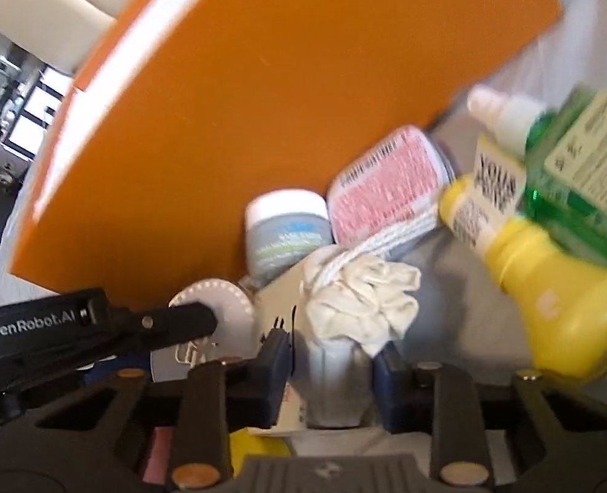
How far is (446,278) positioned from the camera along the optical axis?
0.569ft

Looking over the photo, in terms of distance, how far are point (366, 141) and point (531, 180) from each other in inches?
3.57

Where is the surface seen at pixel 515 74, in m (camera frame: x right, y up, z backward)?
(0.094, 0.077, -0.180)

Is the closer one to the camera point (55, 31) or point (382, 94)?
point (382, 94)

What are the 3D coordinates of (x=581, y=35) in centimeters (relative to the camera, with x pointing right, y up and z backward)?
(12.1, 9.3, -15.9)

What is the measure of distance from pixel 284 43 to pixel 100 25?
136.7 centimetres

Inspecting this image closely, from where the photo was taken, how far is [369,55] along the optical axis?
7.03 inches

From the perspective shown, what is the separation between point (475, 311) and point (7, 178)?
2.10 metres

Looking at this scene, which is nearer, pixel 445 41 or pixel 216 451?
pixel 216 451

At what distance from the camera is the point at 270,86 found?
0.593 feet

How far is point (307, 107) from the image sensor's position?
19.2 centimetres

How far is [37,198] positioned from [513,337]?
0.26m

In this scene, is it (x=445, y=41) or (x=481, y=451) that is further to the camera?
(x=445, y=41)

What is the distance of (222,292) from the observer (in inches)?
8.06

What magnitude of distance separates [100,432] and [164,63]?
0.14 meters

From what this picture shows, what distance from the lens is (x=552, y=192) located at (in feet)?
0.44

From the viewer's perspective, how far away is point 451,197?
16.6 cm

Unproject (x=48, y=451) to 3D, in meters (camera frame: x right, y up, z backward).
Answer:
(-0.040, -0.032, -0.058)

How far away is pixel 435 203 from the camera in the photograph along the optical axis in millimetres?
175

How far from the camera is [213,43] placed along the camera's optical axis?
0.16 meters

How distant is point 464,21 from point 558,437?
17.2 centimetres

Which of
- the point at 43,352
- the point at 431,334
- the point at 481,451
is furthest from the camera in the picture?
the point at 431,334

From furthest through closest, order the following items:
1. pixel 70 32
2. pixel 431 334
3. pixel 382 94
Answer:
pixel 70 32 > pixel 382 94 > pixel 431 334
